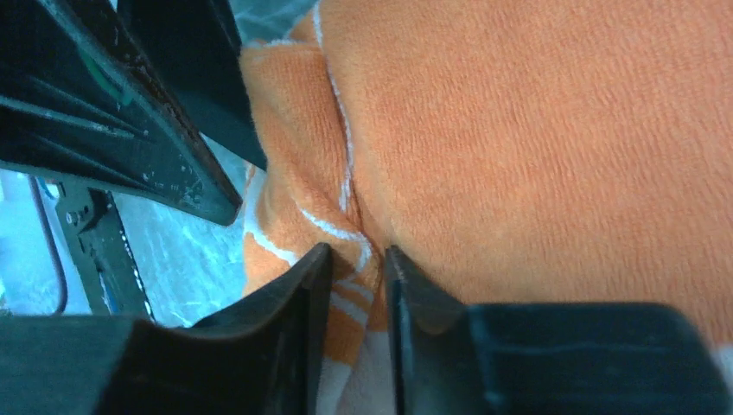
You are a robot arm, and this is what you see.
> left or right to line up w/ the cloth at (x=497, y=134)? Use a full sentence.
Relative to the end effector, the cloth at (x=497, y=134) falls on the right.
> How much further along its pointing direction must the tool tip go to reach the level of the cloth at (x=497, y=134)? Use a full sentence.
The forward distance from the fingertips along the gripper's axis to the cloth at (x=497, y=134) is 0.5 cm.
